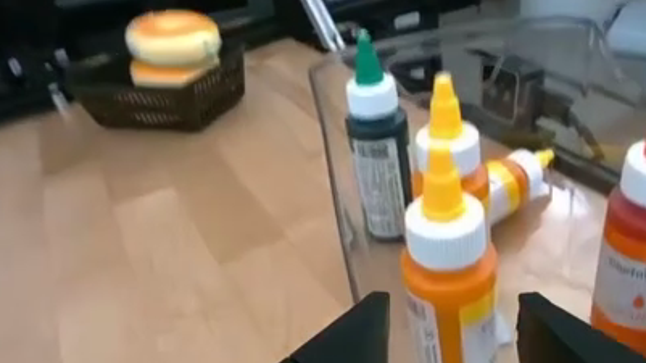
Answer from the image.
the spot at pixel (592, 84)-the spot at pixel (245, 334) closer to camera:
the spot at pixel (245, 334)
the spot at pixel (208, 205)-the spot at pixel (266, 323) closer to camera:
the spot at pixel (266, 323)
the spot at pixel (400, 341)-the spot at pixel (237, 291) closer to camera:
the spot at pixel (400, 341)
